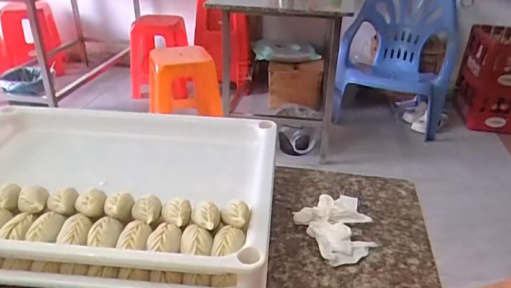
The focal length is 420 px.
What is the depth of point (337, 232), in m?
0.467
